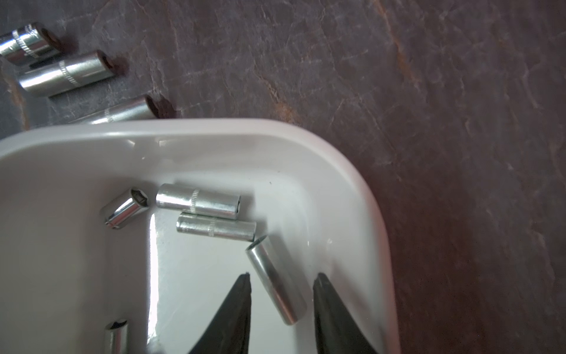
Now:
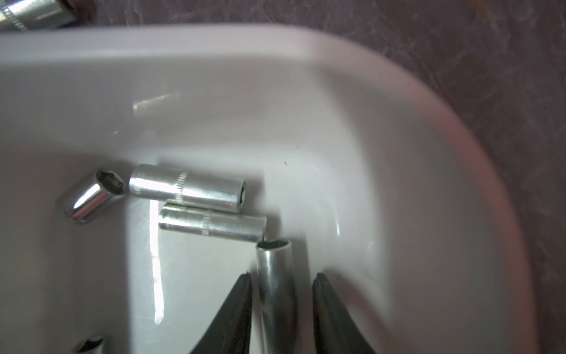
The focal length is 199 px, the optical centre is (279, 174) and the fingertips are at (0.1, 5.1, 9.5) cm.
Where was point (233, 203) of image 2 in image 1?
[232, 212]
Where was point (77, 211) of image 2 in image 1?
[113, 219]
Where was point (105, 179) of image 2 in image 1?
[134, 195]
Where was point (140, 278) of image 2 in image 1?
[158, 271]
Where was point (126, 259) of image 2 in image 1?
[148, 256]
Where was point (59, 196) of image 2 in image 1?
[102, 207]
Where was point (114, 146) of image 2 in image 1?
[142, 171]
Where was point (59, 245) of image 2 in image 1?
[97, 246]
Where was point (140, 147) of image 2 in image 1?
[161, 171]
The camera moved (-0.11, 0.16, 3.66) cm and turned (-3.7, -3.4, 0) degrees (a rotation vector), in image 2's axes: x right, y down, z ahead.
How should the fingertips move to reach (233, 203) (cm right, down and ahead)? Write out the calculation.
Match in image 1: (232, 212)
Lens distortion: small
With the camera's turn undone = (232, 212) rotated by (3.7, 3.4, 0) degrees = (245, 198)
Disparity in x = 245 − 233 = 12 px
Pixels from centre = 245 − 279 = -34 px
Depth = (focal length × move right − pixels from centre × move ahead) / disparity = (199 × (-0.11) − (-34) × 3.66) / 12 = (-21.89 − (-124.44)) / 12 = 102.55 / 12 = 8.5 cm
Right of the camera = (x − centre x) × depth / focal length = (233 − 279) × 8.5 / 199 = -2.0 cm
Down from the camera = (y − centre y) × depth / focal length = (203 − 174) × 8.5 / 199 = 1.2 cm
From the fingertips = (right, down, depth) − fingertips = (-2.0, 1.2, 8.5) − (0.1, 5.1, 9.5) = (-2.1, -3.9, -1.0) cm
Between the fingers? no
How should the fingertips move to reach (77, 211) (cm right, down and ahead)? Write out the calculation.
Match in image 1: (113, 219)
Lens distortion: small
With the camera's turn undone = (113, 219) rotated by (3.7, 3.4, 0) degrees = (134, 204)
Disparity in x = 134 − 77 = 57 px
Pixels from centre = 134 − 279 = -145 px
Depth = (focal length × move right − pixels from centre × move ahead) / disparity = (199 × (-0.11) − (-145) × 3.66) / 57 = (-21.89 − (-530.7)) / 57 = 508.81 / 57 = 8.9 cm
Right of the camera = (x − centre x) × depth / focal length = (77 − 279) × 8.9 / 199 = -9.0 cm
Down from the camera = (y − centre y) × depth / focal length = (211 − 174) × 8.9 / 199 = 1.7 cm
From the fingertips = (right, down, depth) − fingertips = (-9.0, 1.7, 8.9) − (0.1, 5.1, 9.5) = (-9.1, -3.4, -0.6) cm
Between the fingers? no
